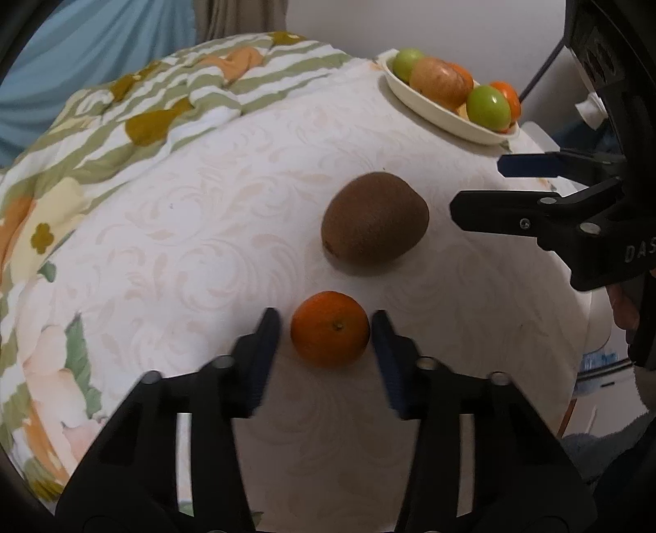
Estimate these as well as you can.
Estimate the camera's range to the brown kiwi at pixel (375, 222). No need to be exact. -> 12 cm
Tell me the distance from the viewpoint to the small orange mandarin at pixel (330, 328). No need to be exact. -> 10 cm
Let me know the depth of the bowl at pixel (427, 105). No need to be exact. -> 21 cm
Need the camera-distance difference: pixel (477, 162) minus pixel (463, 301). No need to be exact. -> 7 cm
